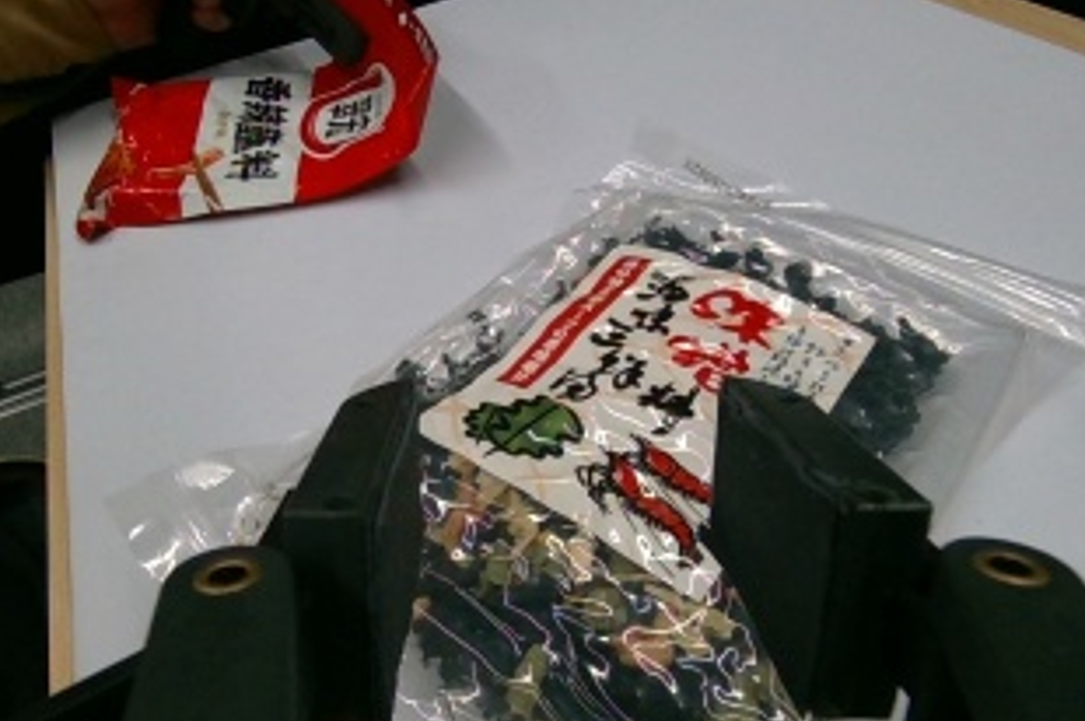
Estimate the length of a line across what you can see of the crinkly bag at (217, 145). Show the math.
Real size ≈ 20.0 cm
Endpoints: (78, 225), (422, 29)
Apparent size = sqrt((422 - 78)^2 + (225 - 29)^2) = 396 px
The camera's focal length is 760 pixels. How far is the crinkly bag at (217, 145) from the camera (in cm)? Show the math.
Depth = focal length * real size / apparent size = 760 * 20.0 / 396 = 38.4 cm
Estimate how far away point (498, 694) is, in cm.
17.9
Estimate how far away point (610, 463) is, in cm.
21.5
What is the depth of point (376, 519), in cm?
7.2
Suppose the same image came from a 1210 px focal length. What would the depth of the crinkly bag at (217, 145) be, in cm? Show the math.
Depth = focal length * real size / apparent size = 1210 * 20.0 / 396 = 61.1 cm
